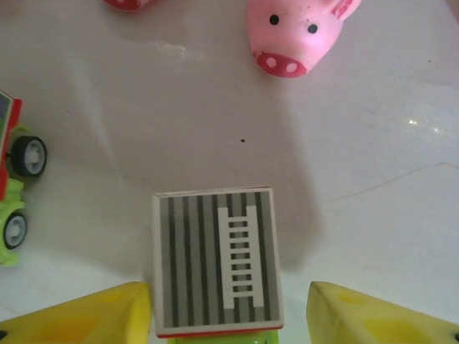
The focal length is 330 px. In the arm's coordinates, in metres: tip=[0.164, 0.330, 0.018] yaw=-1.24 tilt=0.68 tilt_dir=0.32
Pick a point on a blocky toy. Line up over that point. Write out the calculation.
Blocky toy: pixel (217, 261)
Where the gripper would land: (230, 299)
Error right in the image ≈ -0.003 m
Error up in the image ≈ 0.012 m
Image right, in the arm's axes = (cos(yaw), sin(yaw)) = (cos(-1.24), sin(-1.24)) = (0.325, -0.946)
Image up, in the arm's axes = (-sin(yaw), cos(yaw)) = (0.946, 0.325)
Move = error right · image right + error up · image up = -0.003 · (0.325, -0.946) + 0.012 · (0.946, 0.325) = (0.010, 0.007) m
New position = tip + move = (0.164, 0.330) + (0.010, 0.007) = (0.174, 0.337) m
Length of the move = √(0.010² + 0.007²) = 0.012 m
Lined up before moving (within 0.02 m)? 0.012 < 0.02, so yes
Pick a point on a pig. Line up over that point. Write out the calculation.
Pig: pixel (302, 28)
Where the gripper would land: (230, 299)
Error right in the image ≈ 0.020 m
Error up in the image ≈ 0.077 m
Image right, in the arm's axes = (cos(yaw), sin(yaw)) = (cos(-1.24), sin(-1.24)) = (0.325, -0.946)
Image up, in the arm's axes = (-sin(yaw), cos(yaw)) = (0.946, 0.325)
Move = error right · image right + error up · image up = 0.020 · (0.325, -0.946) + 0.077 · (0.946, 0.325) = (0.079, 0.006) m
New position = tip + move = (0.164, 0.330) + (0.079, 0.006) = (0.243, 0.336) m
Length of the move = √(0.079² + 0.006²) = 0.079 m
Lined up before moving (within 0.02 m)? 0.079 ≥ 0.02, so no
